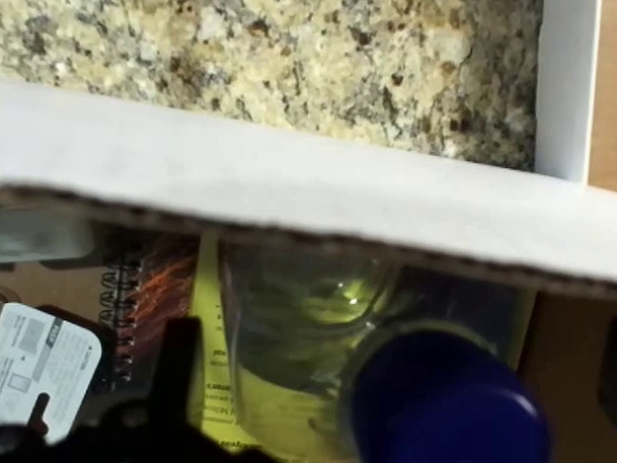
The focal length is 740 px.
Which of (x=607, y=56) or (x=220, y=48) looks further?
(x=607, y=56)

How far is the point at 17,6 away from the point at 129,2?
4.4cm

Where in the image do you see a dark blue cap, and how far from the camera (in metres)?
(447, 426), 0.112 metres

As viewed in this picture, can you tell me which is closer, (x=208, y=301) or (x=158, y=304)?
(x=208, y=301)

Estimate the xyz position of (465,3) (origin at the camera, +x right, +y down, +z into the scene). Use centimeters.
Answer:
(6.6, -9.7, 32.7)

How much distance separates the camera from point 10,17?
30.0cm

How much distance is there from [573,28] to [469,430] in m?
0.24

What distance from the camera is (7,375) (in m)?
0.30

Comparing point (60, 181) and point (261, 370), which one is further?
point (261, 370)

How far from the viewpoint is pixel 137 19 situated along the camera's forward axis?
1.008 ft

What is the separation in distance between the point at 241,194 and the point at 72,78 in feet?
0.82

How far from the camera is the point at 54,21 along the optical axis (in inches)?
11.90

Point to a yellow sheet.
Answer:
[224,395]

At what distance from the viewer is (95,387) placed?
0.32m

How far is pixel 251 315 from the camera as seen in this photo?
169 millimetres

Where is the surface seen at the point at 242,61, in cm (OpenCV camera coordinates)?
(-2.8, -7.2, 31.7)

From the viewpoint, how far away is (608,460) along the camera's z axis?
25.2 cm

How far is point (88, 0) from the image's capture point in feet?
0.99

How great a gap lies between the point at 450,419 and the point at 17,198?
0.242 ft
